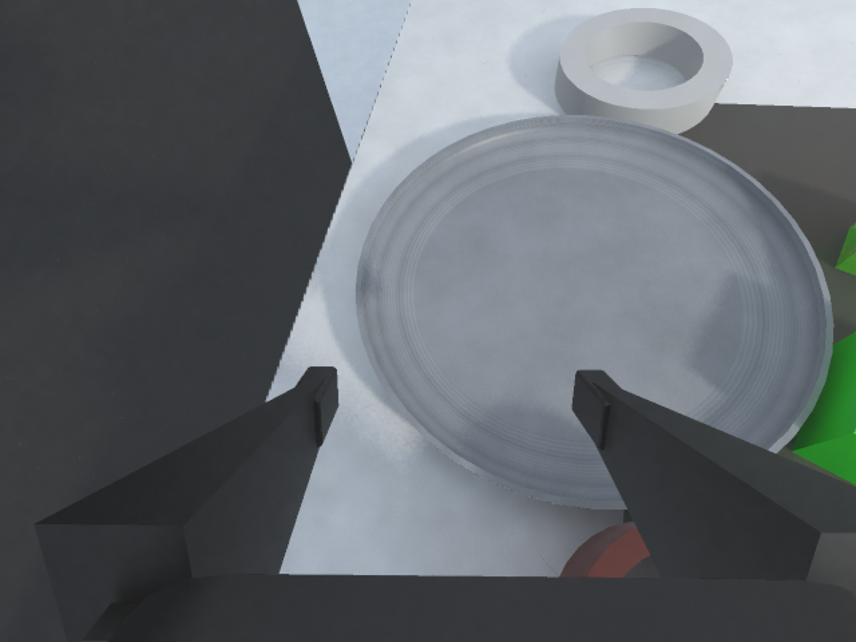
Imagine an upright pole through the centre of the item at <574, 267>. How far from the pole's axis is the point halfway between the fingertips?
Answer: Roughly 0.11 m
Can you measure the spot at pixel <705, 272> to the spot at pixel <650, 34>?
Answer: Roughly 0.20 m
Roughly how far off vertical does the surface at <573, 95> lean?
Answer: Roughly 0 degrees
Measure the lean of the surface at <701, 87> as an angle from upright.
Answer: Roughly 90 degrees
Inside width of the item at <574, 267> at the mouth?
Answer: Roughly 0.23 m
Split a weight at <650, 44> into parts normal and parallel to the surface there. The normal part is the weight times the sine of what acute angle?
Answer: Roughly 0 degrees
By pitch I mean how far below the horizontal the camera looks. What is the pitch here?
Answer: Roughly 62 degrees
